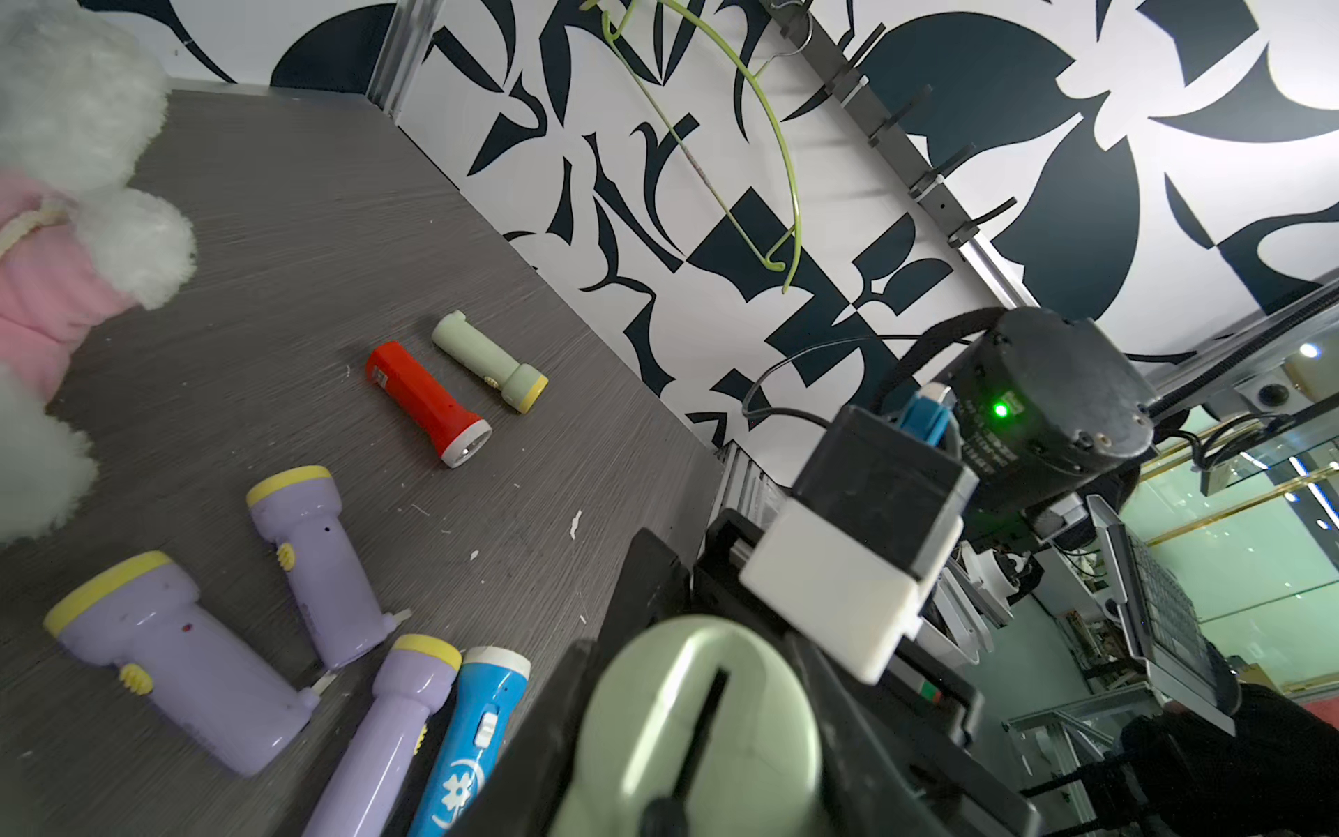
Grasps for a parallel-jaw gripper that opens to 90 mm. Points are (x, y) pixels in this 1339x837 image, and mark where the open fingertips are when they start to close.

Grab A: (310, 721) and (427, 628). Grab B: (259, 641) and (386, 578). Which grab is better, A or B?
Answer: B

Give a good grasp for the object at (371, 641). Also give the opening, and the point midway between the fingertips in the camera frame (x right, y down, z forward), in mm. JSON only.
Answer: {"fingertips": [[252, 605], [365, 550]], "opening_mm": 66, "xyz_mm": [-248, 109, 315]}

